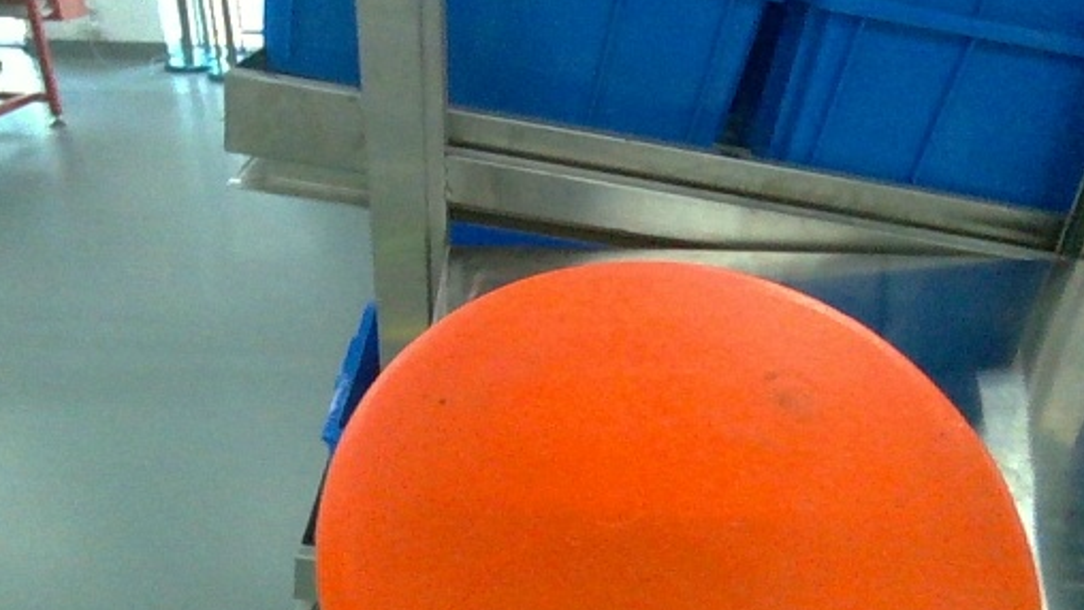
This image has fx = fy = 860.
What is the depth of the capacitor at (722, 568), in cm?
6.5
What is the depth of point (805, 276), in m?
0.706
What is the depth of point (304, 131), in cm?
73.0
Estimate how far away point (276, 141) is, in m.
0.735
